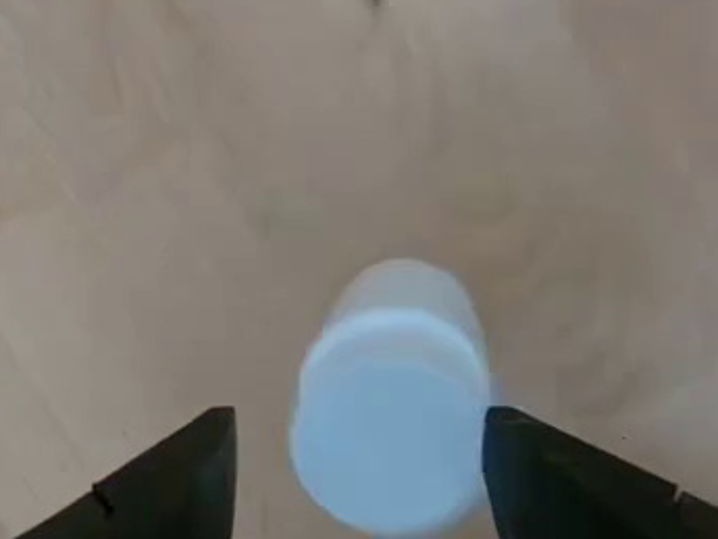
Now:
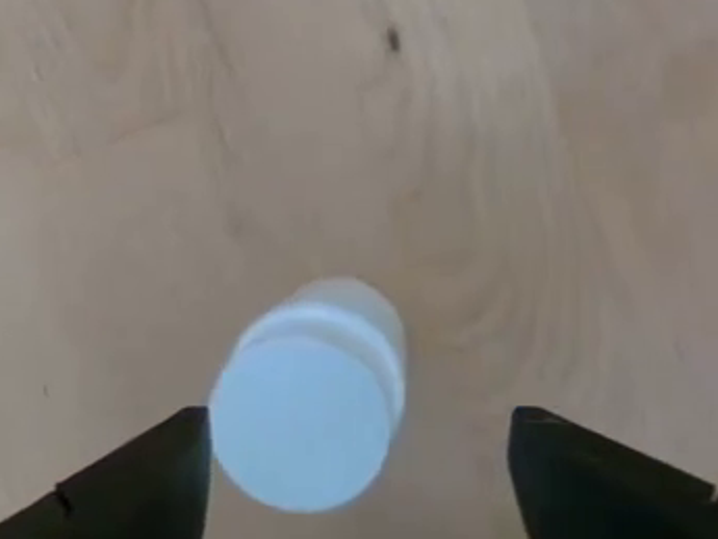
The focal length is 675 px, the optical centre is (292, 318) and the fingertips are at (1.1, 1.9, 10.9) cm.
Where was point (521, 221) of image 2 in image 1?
[559, 150]
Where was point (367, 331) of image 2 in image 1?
[431, 323]
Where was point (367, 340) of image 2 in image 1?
[433, 332]
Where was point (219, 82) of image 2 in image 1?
[211, 87]
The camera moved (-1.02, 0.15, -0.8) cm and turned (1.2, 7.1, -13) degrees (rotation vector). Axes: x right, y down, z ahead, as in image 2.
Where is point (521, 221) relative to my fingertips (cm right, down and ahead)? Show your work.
Same point in image 1: (559, 150)
Lens distortion: small
Corrected for the turn = (559, 150) rotated by (-1.2, -7.1, 13) degrees = (494, 224)
Shift in x = 494 − 521 = -27 px
Pixels from centre = 494 − 292 = 202 px
Depth = (focal length × move right − pixels from centre × move ahead) / shift = (675 × (-1.02) − 202 × (-0.8)) / (-27) = (-688.5 − (-161.6)) / (-27) = -526.9 / (-27) = 19.5 cm
Right of the camera = (x − centre x) × depth / focal length = (521 − 292) × 19.5 / 675 = 6.6 cm
Down from the camera = (y − centre y) × depth / focal length = (221 − 318) × 19.5 / 675 = -2.8 cm
Offset = (right, down, depth) − fingertips = (6.6, -2.8, 19.5) − (1.1, 1.9, 10.9) = (5.5, -4.7, 8.6) cm
Between the fingers? no
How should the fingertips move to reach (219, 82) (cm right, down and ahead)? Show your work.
Same point in image 1: (211, 87)
Lens distortion: small
Corrected for the turn = (211, 87) rotated by (-1.2, -7.1, 13) degrees = (180, 77)
Shift in x = 180 − 219 = -39 px
Pixels from centre = 180 − 292 = -112 px
Depth = (focal length × move right − pixels from centre × move ahead) / shift = (675 × (-1.02) − (-112) × (-0.8)) / (-39) = (-688.5 − 89.6) / (-39) = -778.1 / (-39) = 20.0 cm
Right of the camera = (x − centre x) × depth / focal length = (219 − 292) × 20.0 / 675 = -2.2 cm
Down from the camera = (y − centre y) × depth / focal length = (82 − 318) × 20.0 / 675 = -7.0 cm
Offset = (right, down, depth) − fingertips = (-2.2, -7.0, 20.0) − (1.1, 1.9, 10.9) = (-3.3, -8.9, 9.1) cm
Between the fingers? no
